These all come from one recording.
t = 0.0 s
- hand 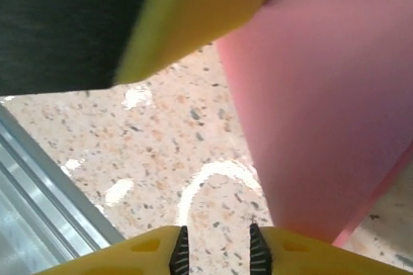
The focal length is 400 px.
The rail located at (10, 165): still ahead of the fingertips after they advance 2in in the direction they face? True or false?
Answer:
True
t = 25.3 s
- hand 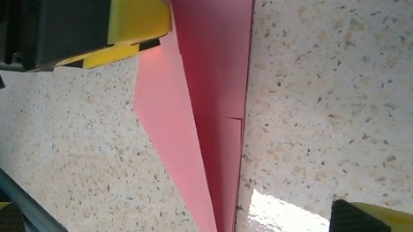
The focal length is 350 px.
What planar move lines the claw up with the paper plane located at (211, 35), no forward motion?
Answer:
Right by 0.8in, up by 0.4in
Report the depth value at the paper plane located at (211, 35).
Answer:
8.2in
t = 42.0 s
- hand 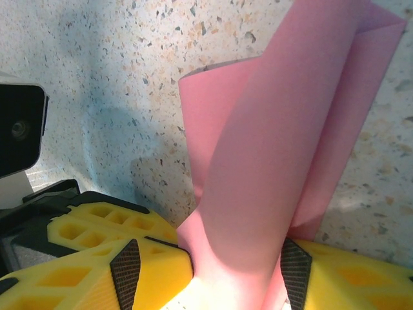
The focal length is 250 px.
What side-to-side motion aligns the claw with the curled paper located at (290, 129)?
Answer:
Right by 0.8in
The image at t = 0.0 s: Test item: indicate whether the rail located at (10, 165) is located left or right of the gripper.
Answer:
Left
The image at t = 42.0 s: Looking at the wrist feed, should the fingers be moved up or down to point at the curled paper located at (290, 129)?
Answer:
Up
